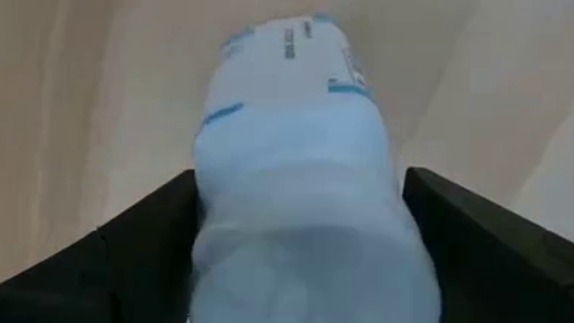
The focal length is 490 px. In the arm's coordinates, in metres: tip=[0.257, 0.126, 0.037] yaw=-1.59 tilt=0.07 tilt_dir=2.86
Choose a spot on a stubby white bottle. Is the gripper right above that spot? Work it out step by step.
Stubby white bottle: at (303, 183)
Going straight down, the gripper lands at: (305, 191)
Gap right in the image ≈ -0.003 m
Gap up in the image ≈ 0.019 m
Image right, in the arm's axes = (cos(yaw), sin(yaw)) = (cos(-1.59), sin(-1.59)) = (-0.019, -1.000)
Image up, in the arm's axes = (-sin(yaw), cos(yaw)) = (1.000, -0.019)
Move = gap right · image right + gap up · image up = -0.003 · (-0.019, -1.000) + 0.019 · (1.000, -0.019) = (0.019, 0.003) m
Target = tip + move = (0.257, 0.126) + (0.019, 0.003) = (0.276, 0.129) m
Distance to move = √(0.019² + 0.003²) = 0.019 m
Lined up (within 0.02 m)? 0.019 < 0.02, so yes
